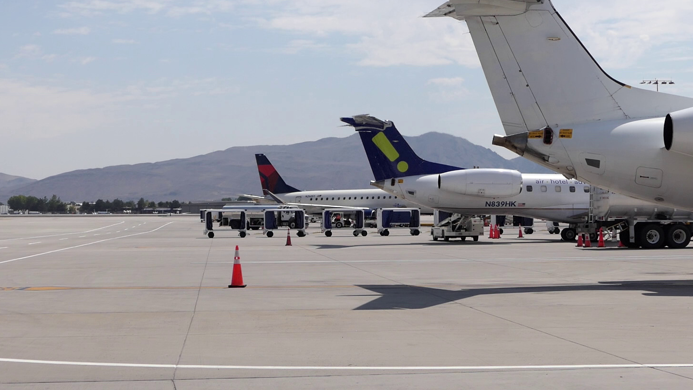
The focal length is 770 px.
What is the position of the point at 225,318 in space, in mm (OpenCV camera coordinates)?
(-2026, 2056, 12811)

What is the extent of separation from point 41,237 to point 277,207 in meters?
16.4

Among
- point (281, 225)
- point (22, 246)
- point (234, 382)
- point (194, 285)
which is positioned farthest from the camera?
point (281, 225)

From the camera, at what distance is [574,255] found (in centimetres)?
2864

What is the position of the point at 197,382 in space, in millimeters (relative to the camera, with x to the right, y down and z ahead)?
(-1549, 1945, 7975)

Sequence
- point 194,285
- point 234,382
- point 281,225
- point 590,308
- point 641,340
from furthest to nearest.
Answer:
point 281,225 → point 194,285 → point 590,308 → point 641,340 → point 234,382

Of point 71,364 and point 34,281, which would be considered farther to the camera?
point 34,281

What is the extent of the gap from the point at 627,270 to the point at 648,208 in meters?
12.5

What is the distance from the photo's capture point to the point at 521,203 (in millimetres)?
40308

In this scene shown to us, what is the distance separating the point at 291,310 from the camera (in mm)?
13730

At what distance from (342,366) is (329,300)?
21.3ft

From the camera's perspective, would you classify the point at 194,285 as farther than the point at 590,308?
Yes

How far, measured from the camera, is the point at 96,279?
20.4m

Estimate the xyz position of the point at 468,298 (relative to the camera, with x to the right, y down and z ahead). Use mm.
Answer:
(2481, 2098, 15560)

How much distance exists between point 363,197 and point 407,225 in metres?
20.4

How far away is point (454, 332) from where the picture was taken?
11.2 metres

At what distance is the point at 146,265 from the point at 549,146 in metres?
13.7

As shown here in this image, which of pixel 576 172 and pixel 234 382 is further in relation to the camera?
pixel 576 172

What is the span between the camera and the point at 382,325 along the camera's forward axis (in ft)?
39.1

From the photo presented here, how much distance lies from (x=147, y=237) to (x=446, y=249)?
23.1m

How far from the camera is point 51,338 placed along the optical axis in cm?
1091

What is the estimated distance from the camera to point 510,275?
68.3 feet

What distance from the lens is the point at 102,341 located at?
419 inches
